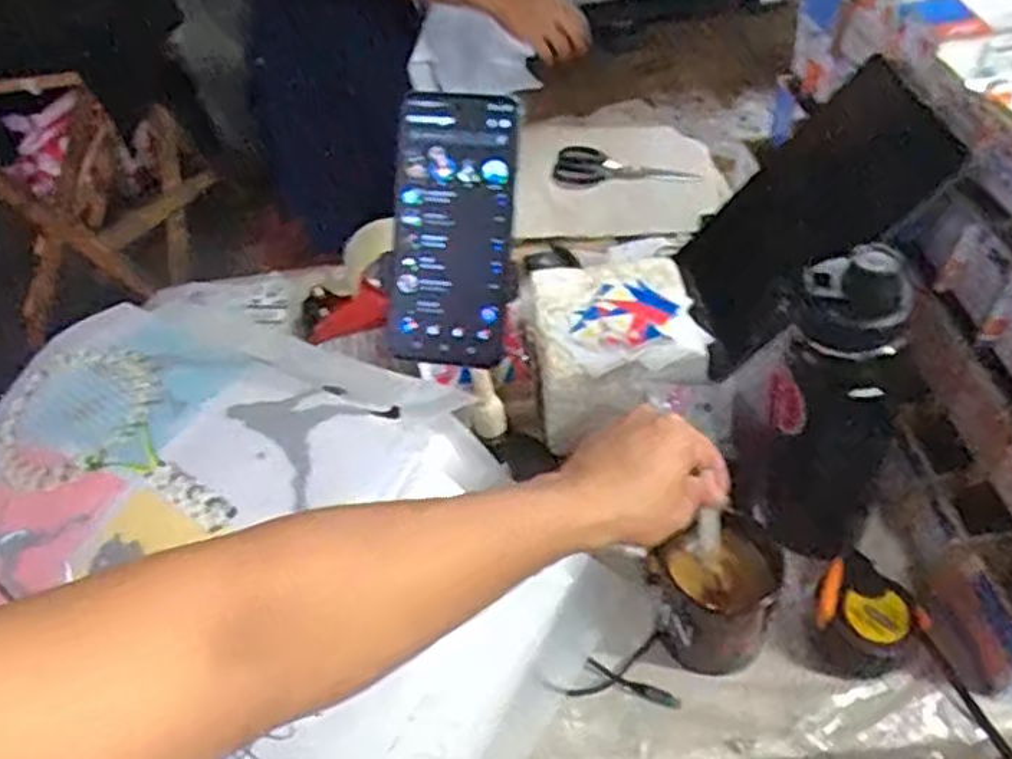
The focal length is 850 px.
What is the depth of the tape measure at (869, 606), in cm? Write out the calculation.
Opposite edges: (856, 550), (856, 679)
True size across the line of sight ~ 9.3 cm
Size in the image = 679 - 550 = 129 px
Depth = focal length * true size / size in the image = 850 * 9.3 / 129 = 61.3 cm
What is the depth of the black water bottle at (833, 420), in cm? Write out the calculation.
Opposite edges: (875, 241), (775, 541)
True size across the line of sight ~ 23.6 cm
Size in the image = sqrt((875 - 775)**2 + (541 - 241)**2) = 316 px
Depth = focal length * true size / size in the image = 850 * 23.6 / 316 = 63.5 cm
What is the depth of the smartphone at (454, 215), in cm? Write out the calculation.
Opposite edges: (462, 94), (445, 364)
True size across the line of sight ~ 17.0 cm
Size in the image = sqrt((462 - 445)**2 + (364 - 94)**2) = 271 px
Depth = focal length * true size / size in the image = 850 * 17.0 / 271 = 53.3 cm
